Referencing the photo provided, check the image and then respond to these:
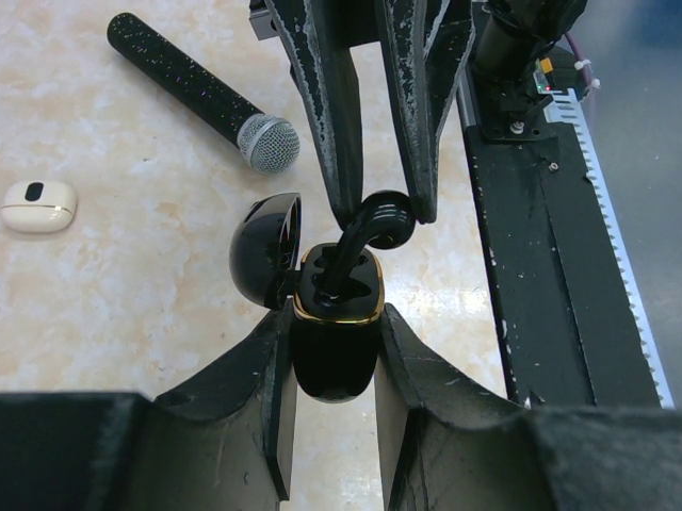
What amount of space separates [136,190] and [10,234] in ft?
0.350

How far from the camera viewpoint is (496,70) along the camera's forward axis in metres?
0.469

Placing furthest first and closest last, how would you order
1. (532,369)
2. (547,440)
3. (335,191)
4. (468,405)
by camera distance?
(532,369) → (335,191) → (468,405) → (547,440)

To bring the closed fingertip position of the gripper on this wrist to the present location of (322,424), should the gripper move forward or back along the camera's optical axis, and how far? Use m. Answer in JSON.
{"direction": "forward", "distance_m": 0.189}

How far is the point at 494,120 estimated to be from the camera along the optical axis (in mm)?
462

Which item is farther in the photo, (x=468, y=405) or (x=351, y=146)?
(x=351, y=146)

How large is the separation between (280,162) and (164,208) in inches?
4.29

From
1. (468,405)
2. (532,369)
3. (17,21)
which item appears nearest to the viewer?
(468,405)

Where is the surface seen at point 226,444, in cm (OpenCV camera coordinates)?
(-1.3, 2.2, 5.3)

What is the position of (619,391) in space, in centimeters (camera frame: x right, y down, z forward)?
(22.0, 10.7, 36.3)

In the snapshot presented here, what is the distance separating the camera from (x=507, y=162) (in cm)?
45.3

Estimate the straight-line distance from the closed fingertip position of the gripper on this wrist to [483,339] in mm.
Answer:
262

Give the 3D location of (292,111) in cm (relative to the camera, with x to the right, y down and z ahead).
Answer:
(-4.9, -14.4, 45.7)

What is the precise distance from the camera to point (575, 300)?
0.393 m

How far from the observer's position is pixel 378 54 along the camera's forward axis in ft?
1.643

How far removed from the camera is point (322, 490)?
12.61 inches

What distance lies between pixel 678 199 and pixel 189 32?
528 millimetres

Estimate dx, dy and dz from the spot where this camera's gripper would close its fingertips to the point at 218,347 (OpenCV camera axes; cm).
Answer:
(-9.2, 5.2, 20.5)

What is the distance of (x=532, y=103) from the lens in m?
0.466

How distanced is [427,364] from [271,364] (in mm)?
32

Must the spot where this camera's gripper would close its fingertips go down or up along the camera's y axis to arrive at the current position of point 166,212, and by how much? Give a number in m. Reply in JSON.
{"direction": "up", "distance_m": 0.057}

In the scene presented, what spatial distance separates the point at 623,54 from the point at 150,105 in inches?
20.76

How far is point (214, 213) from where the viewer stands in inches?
15.79

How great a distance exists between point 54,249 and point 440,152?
1.168 ft

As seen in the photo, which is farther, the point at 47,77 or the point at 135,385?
the point at 47,77

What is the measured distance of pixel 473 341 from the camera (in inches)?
14.82

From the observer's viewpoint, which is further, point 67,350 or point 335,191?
point 67,350
